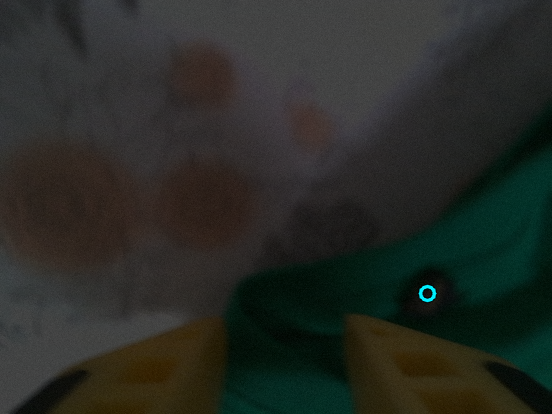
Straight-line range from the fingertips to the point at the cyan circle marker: six centimetres.
